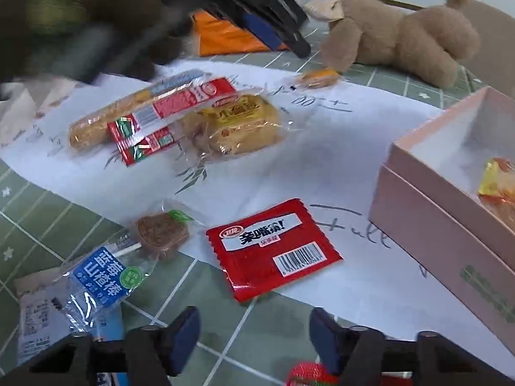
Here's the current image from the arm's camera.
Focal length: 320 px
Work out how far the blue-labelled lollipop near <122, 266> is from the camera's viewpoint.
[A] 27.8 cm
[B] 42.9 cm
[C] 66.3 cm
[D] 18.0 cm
[D]
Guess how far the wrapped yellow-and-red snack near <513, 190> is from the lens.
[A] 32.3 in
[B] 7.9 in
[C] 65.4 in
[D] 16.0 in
[B]
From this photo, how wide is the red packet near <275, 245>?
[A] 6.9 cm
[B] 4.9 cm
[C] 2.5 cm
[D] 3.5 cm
[A]
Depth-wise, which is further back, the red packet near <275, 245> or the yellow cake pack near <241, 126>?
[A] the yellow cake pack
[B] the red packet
[A]
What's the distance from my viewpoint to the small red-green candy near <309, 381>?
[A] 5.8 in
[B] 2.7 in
[A]
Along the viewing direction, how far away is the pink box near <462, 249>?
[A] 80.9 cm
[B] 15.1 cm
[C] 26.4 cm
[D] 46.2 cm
[B]
